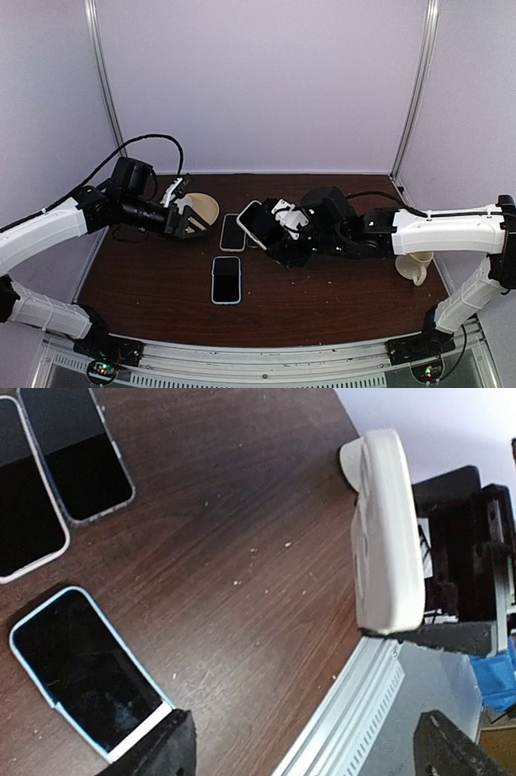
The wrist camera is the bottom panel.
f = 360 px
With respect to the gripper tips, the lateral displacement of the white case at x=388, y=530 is 3 centimetres to the right.
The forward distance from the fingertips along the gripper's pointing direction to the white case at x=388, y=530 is 4 centimetres.
